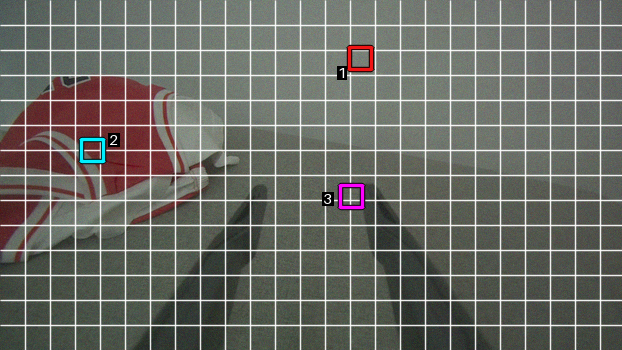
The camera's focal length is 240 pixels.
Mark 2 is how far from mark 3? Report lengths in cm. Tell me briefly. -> ~27.4 cm
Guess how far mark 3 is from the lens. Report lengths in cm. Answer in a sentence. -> Mark 3 sits about 30.7 cm away.
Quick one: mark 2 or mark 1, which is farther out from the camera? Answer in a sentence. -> My answer is mark 1.
